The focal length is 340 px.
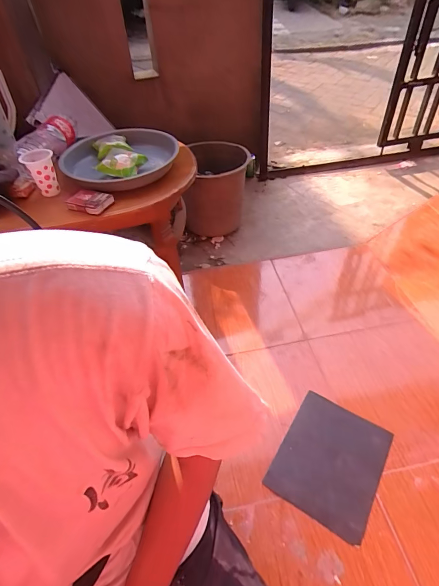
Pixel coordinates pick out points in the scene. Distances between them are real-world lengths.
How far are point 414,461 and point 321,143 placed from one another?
2035 millimetres

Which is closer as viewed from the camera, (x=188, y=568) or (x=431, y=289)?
(x=188, y=568)

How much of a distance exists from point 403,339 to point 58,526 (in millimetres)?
1052

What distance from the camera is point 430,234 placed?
1.410 m

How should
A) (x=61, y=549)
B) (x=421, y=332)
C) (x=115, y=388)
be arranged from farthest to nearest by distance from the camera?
1. (x=421, y=332)
2. (x=61, y=549)
3. (x=115, y=388)

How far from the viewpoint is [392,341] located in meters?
1.048

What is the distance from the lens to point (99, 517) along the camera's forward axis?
31.8cm

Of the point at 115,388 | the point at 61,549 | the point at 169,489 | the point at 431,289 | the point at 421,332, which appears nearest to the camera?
the point at 115,388

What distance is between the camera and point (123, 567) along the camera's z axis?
0.422 metres

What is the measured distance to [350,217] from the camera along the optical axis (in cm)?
165.9

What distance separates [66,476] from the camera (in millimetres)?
231

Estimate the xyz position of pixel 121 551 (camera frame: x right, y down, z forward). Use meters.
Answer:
(-0.120, 0.315, 0.417)

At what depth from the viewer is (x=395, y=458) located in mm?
832

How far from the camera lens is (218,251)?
1526mm

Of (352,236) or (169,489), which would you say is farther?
(352,236)

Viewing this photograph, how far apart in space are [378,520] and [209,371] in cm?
76.0

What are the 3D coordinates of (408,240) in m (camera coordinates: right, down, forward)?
(0.773, -0.214, 1.398)

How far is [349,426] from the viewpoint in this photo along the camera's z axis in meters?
0.895

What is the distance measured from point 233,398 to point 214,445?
7.4cm

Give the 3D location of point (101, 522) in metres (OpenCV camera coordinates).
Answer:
(-0.113, 0.219, 0.328)

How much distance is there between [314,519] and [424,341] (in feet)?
2.039

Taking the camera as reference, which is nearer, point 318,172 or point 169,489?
point 169,489

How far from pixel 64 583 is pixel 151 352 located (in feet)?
1.184
